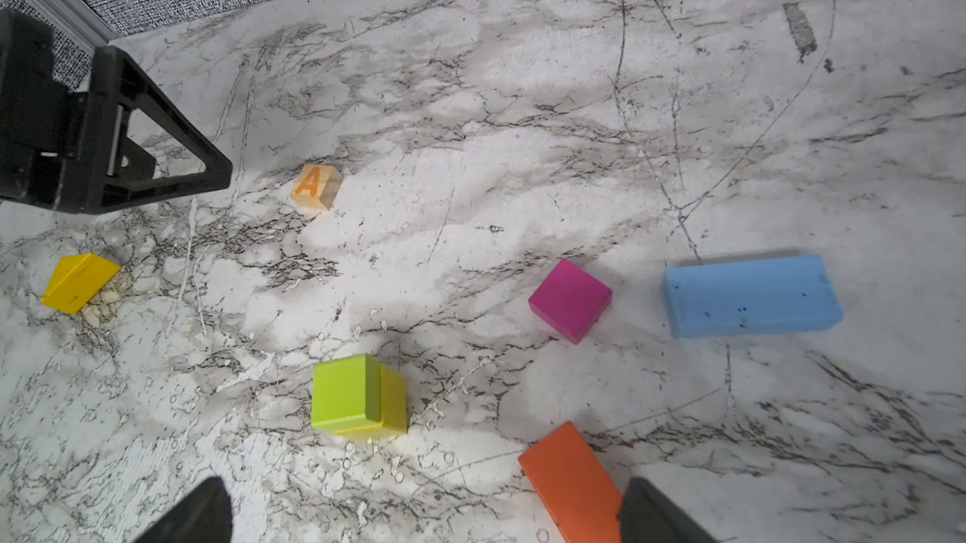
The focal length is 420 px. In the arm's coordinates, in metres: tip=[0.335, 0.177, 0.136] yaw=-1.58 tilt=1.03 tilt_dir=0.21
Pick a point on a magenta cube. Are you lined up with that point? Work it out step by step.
Magenta cube: at (569, 297)
Where the gripper would land if lowered vertically: (514, 510)
Gap right in the picture ≈ 0.041 m
Gap up in the picture ≈ 0.088 m
Picture right, in the arm's axes = (cos(yaw), sin(yaw)) = (cos(-1.58), sin(-1.58)) = (-0.009, -1.000)
Picture up, in the arm's axes = (-sin(yaw), cos(yaw)) = (1.000, -0.009)
Move = gap right × picture right + gap up × picture up = 0.041 × (-0.009, -1.000) + 0.088 × (1.000, -0.009) = (0.088, -0.042) m
New position = tip + move = (0.335, 0.177) + (0.088, -0.042) = (0.423, 0.135) m
Distance to move = √(0.088² + (-0.042)²) = 0.098 m
Lined up (within 0.02 m)? 0.098 ≥ 0.02, so no
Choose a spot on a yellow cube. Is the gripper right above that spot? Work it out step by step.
Yellow cube: at (395, 403)
Where the gripper would land if lowered vertically: (514, 510)
Gap right in the picture ≈ -0.054 m
Gap up in the picture ≈ 0.049 m
Picture right, in the arm's axes = (cos(yaw), sin(yaw)) = (cos(-1.58), sin(-1.58)) = (-0.009, -1.000)
Picture up, in the arm's axes = (-sin(yaw), cos(yaw)) = (1.000, -0.009)
Move = gap right × picture right + gap up × picture up = -0.054 × (-0.009, -1.000) + 0.049 × (1.000, -0.009) = (0.049, 0.054) m
New position = tip + move = (0.335, 0.177) + (0.049, 0.054) = (0.384, 0.231) m
Distance to move = √(0.049² + 0.054²) = 0.073 m
Lined up (within 0.02 m)? 0.073 ≥ 0.02, so no
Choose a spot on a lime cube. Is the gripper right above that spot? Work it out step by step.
Lime cube: at (349, 390)
Where the gripper would land if lowered vertically: (514, 510)
Gap right in the picture ≈ -0.065 m
Gap up in the picture ≈ 0.048 m
Picture right, in the arm's axes = (cos(yaw), sin(yaw)) = (cos(-1.58), sin(-1.58)) = (-0.009, -1.000)
Picture up, in the arm's axes = (-sin(yaw), cos(yaw)) = (1.000, -0.009)
Move = gap right × picture right + gap up × picture up = -0.065 × (-0.009, -1.000) + 0.048 × (1.000, -0.009) = (0.049, 0.065) m
New position = tip + move = (0.335, 0.177) + (0.049, 0.065) = (0.384, 0.242) m
Distance to move = √(0.049² + 0.065²) = 0.081 m
Lined up (within 0.02 m)? 0.081 ≥ 0.02, so no
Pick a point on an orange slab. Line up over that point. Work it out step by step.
Orange slab: at (575, 508)
Where the gripper would land if lowered vertically: (514, 510)
Gap right in the picture ≈ 0.029 m
Gap up in the picture ≈ 0.000 m
Picture right, in the arm's axes = (cos(yaw), sin(yaw)) = (cos(-1.58), sin(-1.58)) = (-0.009, -1.000)
Picture up, in the arm's axes = (-sin(yaw), cos(yaw)) = (1.000, -0.009)
Move = gap right × picture right + gap up × picture up = 0.029 × (-0.009, -1.000) + 0.000 × (1.000, -0.009) = (0.000, -0.029) m
New position = tip + move = (0.335, 0.177) + (0.000, -0.029) = (0.335, 0.148) m
Distance to move = √(0.000² + (-0.029)²) = 0.029 m
Lined up before the move (within 0.02 m)? 0.029 ≥ 0.02, so no
